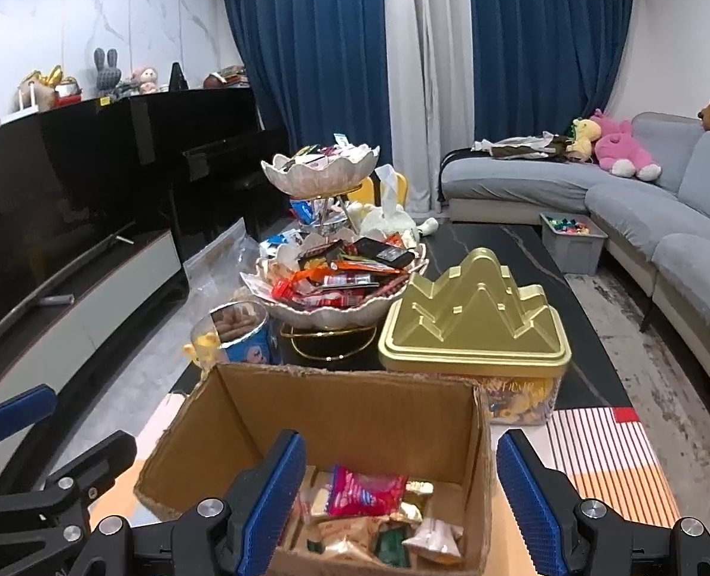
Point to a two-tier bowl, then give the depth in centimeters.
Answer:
(337,291), 50.5 centimeters

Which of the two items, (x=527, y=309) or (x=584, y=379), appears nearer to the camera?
(x=527, y=309)

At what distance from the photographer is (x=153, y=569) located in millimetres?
59

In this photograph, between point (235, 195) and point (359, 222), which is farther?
point (235, 195)

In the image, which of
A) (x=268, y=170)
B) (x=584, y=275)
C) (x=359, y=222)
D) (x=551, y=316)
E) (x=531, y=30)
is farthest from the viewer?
(x=531, y=30)

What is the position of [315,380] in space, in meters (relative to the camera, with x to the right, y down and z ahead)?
(-0.033, 0.074, 0.289)

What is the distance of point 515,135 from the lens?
7.427 ft

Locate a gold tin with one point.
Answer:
[477,315]

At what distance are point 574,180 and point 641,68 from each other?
1512mm

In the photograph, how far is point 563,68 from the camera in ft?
6.386

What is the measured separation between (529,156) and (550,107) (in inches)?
29.59

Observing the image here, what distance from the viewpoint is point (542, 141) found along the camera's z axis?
1.891 m

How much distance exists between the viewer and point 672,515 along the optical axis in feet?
0.704

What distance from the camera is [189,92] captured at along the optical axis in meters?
1.784

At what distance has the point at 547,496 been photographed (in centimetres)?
7.1

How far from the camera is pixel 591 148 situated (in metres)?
1.923

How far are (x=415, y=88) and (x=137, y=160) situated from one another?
1757 mm

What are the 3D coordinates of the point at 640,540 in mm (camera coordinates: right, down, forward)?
(67, 58, 51)

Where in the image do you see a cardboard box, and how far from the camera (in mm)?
[331, 438], 319 mm

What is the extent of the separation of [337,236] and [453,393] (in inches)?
18.53
